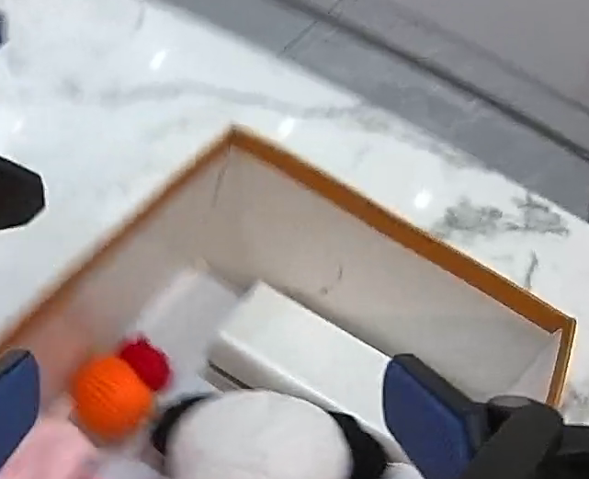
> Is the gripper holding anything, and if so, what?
Nothing that can be clearly seen
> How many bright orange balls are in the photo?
One
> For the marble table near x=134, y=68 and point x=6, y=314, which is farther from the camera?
The marble table near x=134, y=68 is farther.
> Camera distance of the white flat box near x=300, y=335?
It's about 14.8 inches away.
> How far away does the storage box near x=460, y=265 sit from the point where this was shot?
12.9 inches from the camera.
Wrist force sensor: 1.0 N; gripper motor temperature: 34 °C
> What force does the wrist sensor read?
1.0 N
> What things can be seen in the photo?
An open box with a white box, an orange ball, a small red item, a pink item and a black and white plush-looking item in it, on a marble-patterned surface.
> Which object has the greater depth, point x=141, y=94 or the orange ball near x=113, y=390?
It would be point x=141, y=94.
